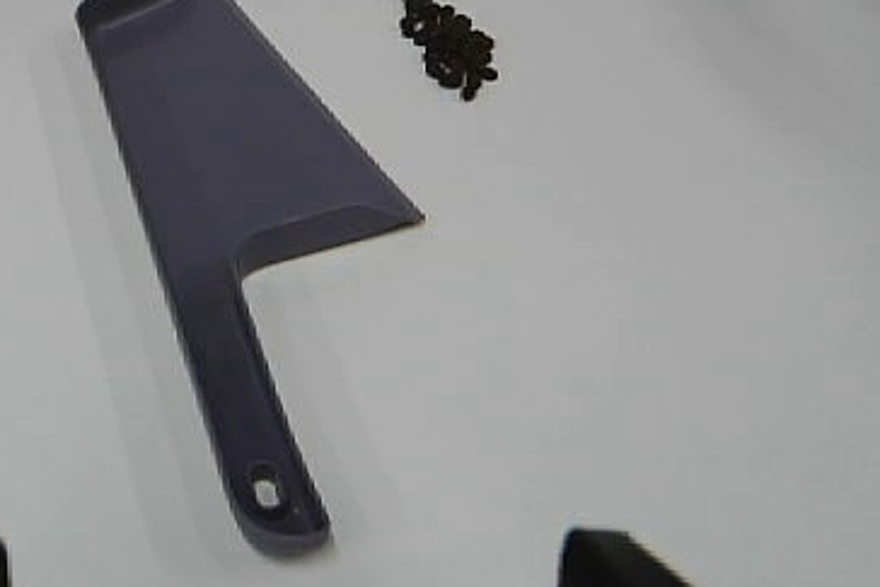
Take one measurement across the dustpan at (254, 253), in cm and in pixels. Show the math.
Real span ≈ 11.5 cm
Edge pixels: (164, 282), (413, 204)
Span in the image = √((413 - 164)² + (282 - 204)²) = 261 px
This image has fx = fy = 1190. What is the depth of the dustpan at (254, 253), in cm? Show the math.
Distance from the camera = focal length · real span / span in the image = 1190 · 11.5 / 261 = 52.4 cm
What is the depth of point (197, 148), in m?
0.553
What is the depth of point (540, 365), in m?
0.462
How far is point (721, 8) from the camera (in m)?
0.606
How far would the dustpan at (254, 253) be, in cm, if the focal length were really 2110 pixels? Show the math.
Distance from the camera = focal length · real span / span in the image = 2110 · 11.5 / 261 = 93.0 cm
